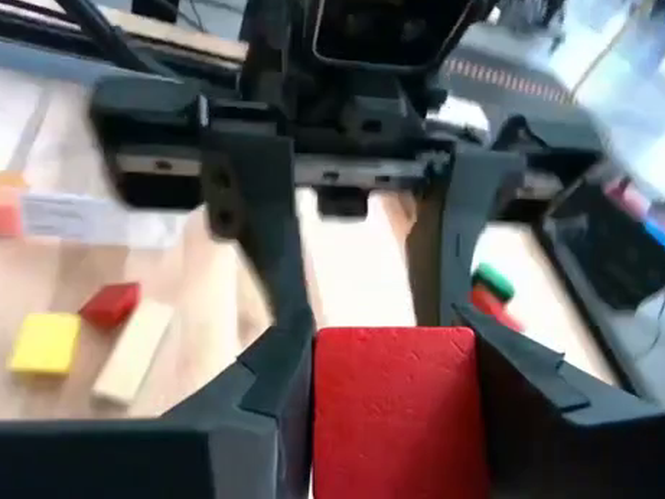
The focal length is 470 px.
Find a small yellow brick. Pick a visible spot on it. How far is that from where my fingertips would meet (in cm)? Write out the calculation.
Where the fingertips would meet: pixel (387, 320), depth: about 10.9 cm
Small yellow brick: pixel (43, 346), depth: about 29.3 cm
Ahead = object depth - fingertip depth = 29.3 - 10.9 = 18.4 cm
Right of the fingertips: about -19.8 cm
Down from the fingertips: about 4.8 cm
Total distance = sqrt(ahead^2 + right^2 + down^2) = sqrt(18.4^2 + (-19.8)^2 + 4.8^2) = 27.5 cm
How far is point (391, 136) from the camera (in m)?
0.175
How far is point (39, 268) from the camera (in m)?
0.348
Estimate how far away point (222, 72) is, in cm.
60.9
